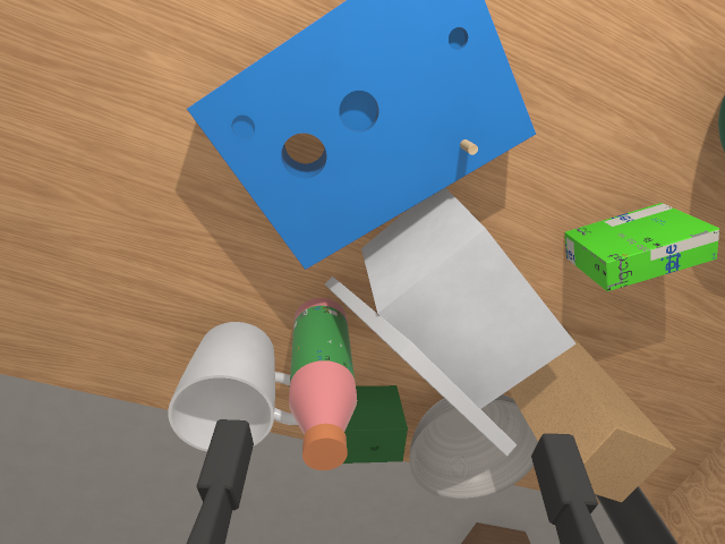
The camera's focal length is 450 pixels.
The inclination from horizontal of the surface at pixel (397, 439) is 0 degrees.
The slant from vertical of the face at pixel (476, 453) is 45 degrees.
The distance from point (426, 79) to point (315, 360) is 222mm.
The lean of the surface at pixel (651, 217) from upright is 0 degrees.
